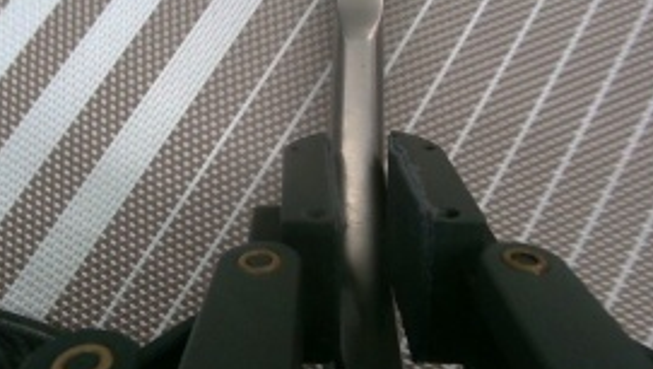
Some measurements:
- For this image, determine the depth of the surface at x=112, y=3. (Unit: cm) Digits only.
= 13
- Estimate the real-world distance between the surface at x=333, y=124 and the surface at x=651, y=247. (Unit: cm) Digits only.
= 9
- Does the camera see the surface at x=333, y=124 at a greater distance than the surface at x=651, y=247?
= no
- How much distance lies between the surface at x=49, y=37 and the surface at x=572, y=283, point to point? (Unit: cm) Digits only.
= 13
- distance camera the surface at x=495, y=227
(Unit: cm) Digits only.
= 13
- how far away is the surface at x=495, y=227 from the surface at x=112, y=3
(Unit: cm) Digits only.
= 11
- What's the camera's distance to the surface at x=49, y=37? (Unit: cm) Digits only.
= 13
